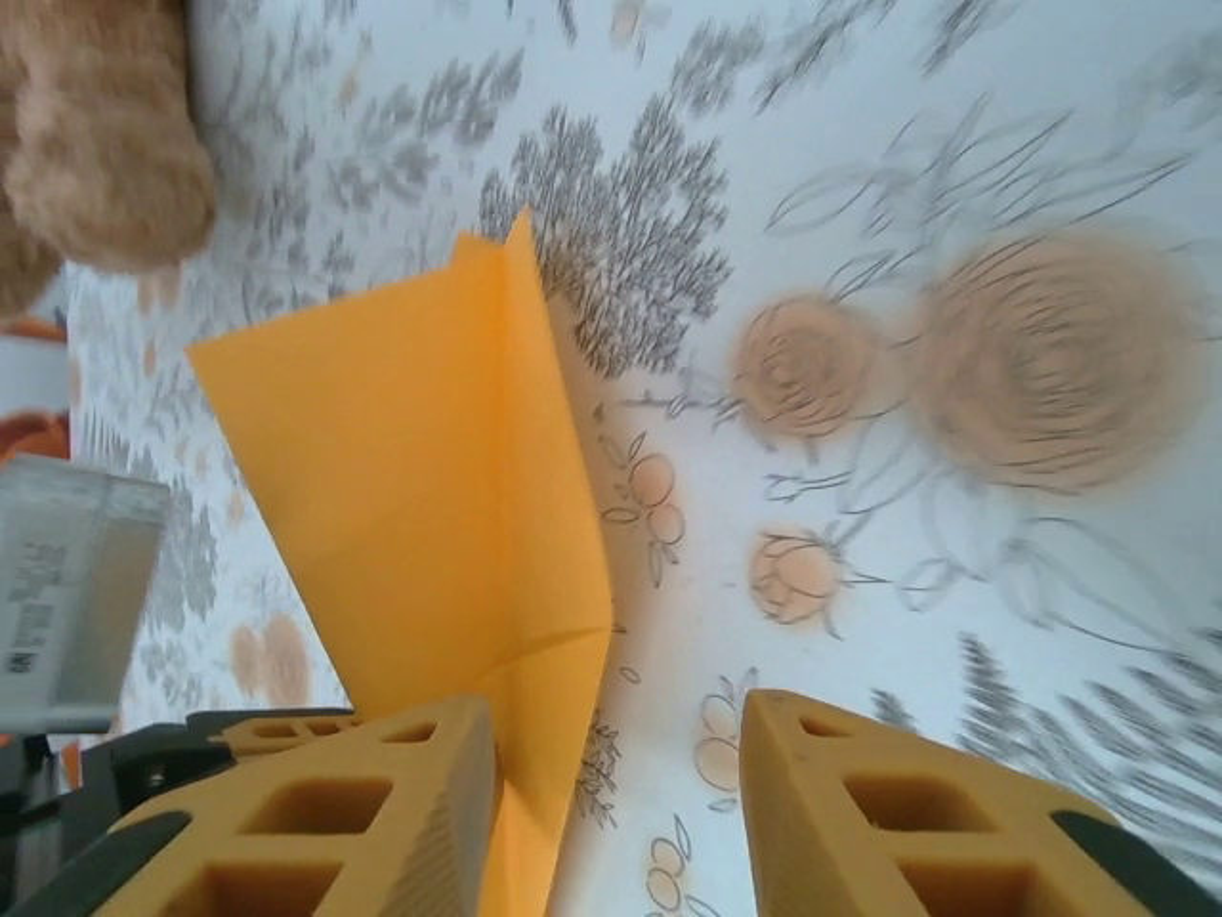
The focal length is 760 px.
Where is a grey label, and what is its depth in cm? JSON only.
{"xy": [58, 574], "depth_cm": 11.9}
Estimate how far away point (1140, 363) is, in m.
0.10
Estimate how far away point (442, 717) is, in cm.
8.3
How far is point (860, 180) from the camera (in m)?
0.13
